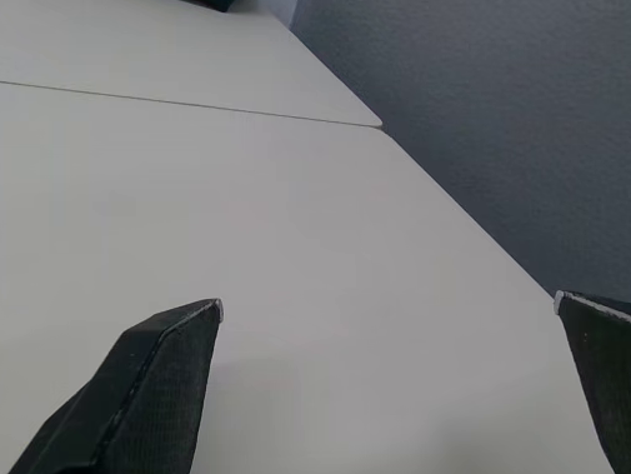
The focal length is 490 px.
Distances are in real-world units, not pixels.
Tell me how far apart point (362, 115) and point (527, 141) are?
0.602 feet

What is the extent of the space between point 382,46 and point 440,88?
0.10m

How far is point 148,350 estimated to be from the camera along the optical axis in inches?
2.84

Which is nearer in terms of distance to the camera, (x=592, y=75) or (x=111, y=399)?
(x=111, y=399)

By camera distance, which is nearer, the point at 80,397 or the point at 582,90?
the point at 80,397

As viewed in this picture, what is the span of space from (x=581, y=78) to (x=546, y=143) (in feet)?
0.21

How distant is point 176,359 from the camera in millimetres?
79

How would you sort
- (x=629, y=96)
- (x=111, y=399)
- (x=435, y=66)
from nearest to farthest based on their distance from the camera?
1. (x=111, y=399)
2. (x=629, y=96)
3. (x=435, y=66)

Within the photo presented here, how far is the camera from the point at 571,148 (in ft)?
1.48

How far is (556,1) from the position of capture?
0.44 meters

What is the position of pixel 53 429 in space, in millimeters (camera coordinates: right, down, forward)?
(-33, 24, 62)

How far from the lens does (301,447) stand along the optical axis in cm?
12.6

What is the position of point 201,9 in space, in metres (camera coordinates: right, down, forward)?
(-0.119, -0.239, 0.530)

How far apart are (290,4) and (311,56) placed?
20.2cm

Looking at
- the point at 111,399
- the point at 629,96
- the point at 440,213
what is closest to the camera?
the point at 111,399

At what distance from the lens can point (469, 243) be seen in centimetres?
28.8

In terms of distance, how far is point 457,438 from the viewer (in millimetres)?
139

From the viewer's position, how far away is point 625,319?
0.245ft

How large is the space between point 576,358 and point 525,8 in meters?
0.46

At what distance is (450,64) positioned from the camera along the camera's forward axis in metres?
0.52

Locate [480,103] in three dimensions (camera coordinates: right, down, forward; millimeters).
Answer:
(173, -140, 505)

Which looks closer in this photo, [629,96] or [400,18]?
[629,96]

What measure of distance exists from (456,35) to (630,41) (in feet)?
0.55
